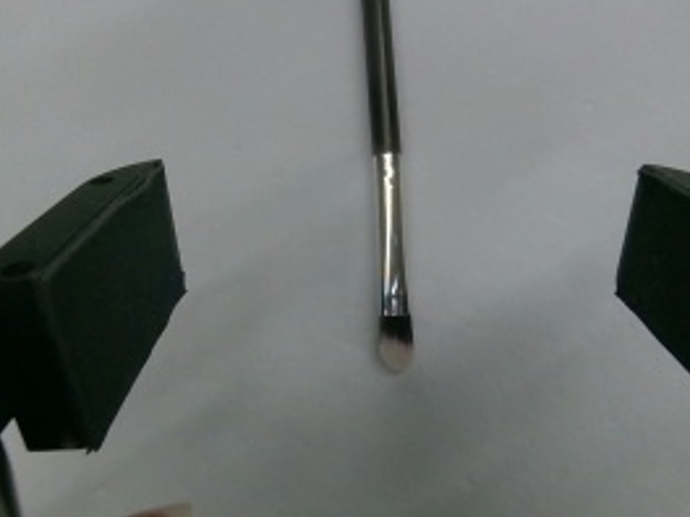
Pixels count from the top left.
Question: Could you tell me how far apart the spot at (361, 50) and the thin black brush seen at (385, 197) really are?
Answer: 4.0 cm

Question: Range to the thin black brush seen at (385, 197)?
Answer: 14.6 cm

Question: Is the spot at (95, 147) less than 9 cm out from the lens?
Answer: no

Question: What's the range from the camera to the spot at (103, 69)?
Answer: 15.0 cm

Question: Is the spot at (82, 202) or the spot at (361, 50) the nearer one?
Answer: the spot at (82, 202)

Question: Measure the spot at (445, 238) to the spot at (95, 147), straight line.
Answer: 9.4 cm

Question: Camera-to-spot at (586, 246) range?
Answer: 14.5 cm

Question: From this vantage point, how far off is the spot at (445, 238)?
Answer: 14.6 cm

